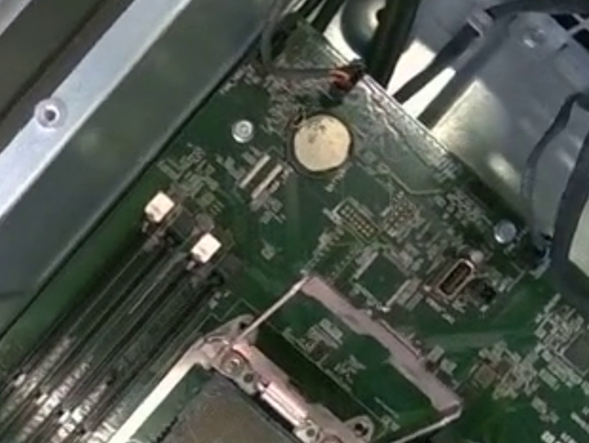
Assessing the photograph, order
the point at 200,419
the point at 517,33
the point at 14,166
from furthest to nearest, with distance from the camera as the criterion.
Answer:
the point at 517,33 → the point at 200,419 → the point at 14,166

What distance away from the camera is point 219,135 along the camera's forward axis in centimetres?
27.2

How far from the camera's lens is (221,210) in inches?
10.66

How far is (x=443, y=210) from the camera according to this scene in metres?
0.28

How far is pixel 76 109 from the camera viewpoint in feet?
0.39

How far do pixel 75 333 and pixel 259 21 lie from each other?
125 millimetres

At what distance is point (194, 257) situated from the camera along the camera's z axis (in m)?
0.25

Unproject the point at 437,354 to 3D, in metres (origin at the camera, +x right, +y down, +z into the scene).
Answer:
(0.052, 0.049, 0.277)

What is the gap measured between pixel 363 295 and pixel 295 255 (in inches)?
1.14

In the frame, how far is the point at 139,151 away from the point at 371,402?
12.2cm

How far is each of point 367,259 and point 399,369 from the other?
0.137 ft

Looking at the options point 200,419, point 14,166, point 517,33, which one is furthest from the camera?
point 517,33

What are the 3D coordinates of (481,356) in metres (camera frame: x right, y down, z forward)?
(0.068, 0.050, 0.279)

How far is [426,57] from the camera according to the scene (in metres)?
0.30

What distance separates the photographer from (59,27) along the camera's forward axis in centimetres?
11.9

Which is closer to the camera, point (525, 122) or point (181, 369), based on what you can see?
point (181, 369)

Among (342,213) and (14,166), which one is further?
(342,213)

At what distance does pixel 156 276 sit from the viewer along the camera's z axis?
0.27 metres

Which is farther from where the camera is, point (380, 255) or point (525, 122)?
point (525, 122)

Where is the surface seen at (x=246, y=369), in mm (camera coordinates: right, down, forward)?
(-17, 53, 264)

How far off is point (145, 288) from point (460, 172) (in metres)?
0.12

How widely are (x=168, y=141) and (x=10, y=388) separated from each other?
10.5 cm

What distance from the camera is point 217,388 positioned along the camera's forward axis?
0.863 ft
